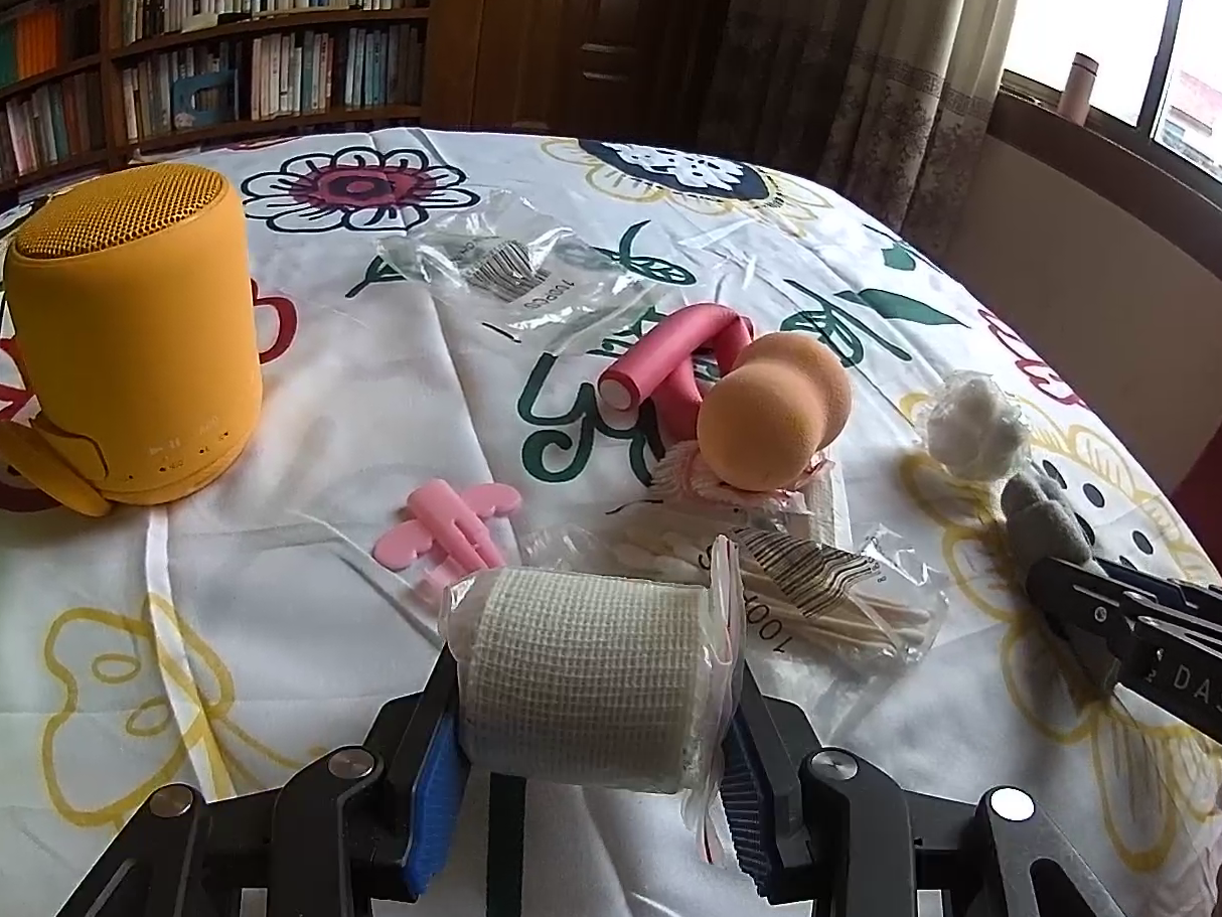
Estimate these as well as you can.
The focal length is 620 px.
[request] If this image had been mistakenly mirrored left-to-right, on which side of the orange gourd-shaped makeup sponge would the yellow speaker appear, right or left?
[reply] Right
[request] With image x growing to the right, if the target is the yellow speaker and the gripper is at the orange gourd-shaped makeup sponge, is the error (target x minus gripper x) positive or negative?
[reply] Negative
[request] If a fog effect that thickens with distance were added to this image, which of the yellow speaker or the orange gourd-shaped makeup sponge would look more washed out?
[reply] The orange gourd-shaped makeup sponge
[request] Suppose a leash fixed at the camera lets a toy go as far as the orange gourd-shaped makeup sponge at most. Could the toy get to the yellow speaker?
[reply] Yes
